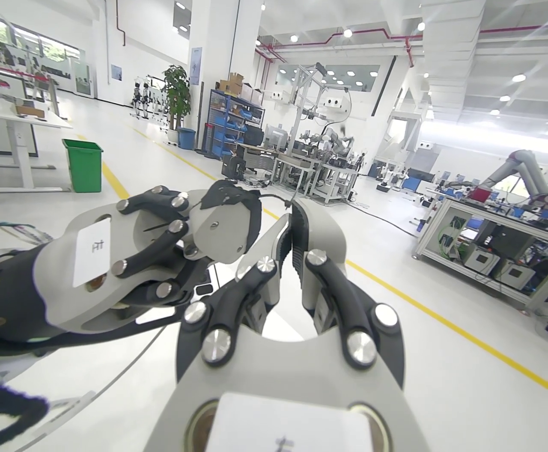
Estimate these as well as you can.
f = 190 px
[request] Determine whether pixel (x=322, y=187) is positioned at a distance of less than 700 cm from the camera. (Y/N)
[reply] Y.
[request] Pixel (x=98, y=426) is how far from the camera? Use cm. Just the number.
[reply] 24.7
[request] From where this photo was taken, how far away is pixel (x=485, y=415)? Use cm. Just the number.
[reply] 104.5
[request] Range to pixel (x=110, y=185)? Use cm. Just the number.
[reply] 218.6
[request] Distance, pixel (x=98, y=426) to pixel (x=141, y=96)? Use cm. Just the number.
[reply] 788.2
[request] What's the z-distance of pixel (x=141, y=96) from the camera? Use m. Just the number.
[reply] 5.738
